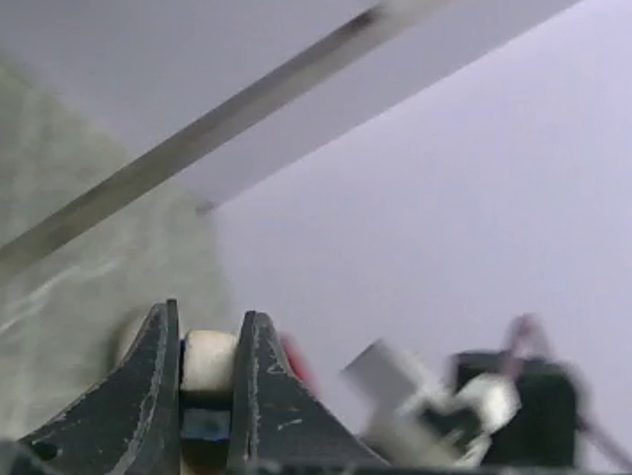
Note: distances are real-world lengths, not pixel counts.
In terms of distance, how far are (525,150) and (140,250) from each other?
48.1 centimetres

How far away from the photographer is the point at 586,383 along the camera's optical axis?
0.771 meters

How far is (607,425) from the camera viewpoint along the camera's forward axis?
2.460 feet

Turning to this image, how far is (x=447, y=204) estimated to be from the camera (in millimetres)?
898

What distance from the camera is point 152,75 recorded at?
0.786 meters

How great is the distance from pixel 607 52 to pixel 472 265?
308 millimetres

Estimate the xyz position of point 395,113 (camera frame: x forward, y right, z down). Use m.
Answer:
(0.971, 0.107, -0.169)

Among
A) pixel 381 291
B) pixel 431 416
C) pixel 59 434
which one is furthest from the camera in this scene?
pixel 381 291

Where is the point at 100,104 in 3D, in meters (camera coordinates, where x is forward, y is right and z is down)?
(0.795, -0.251, -0.155)

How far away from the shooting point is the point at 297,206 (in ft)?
3.221

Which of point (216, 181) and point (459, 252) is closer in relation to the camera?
point (459, 252)

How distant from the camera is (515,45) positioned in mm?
934

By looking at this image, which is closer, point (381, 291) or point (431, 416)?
point (431, 416)

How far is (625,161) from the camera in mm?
832

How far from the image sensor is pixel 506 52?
3.067 ft

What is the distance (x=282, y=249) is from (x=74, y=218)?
1.918 feet

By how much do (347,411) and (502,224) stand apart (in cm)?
29.4
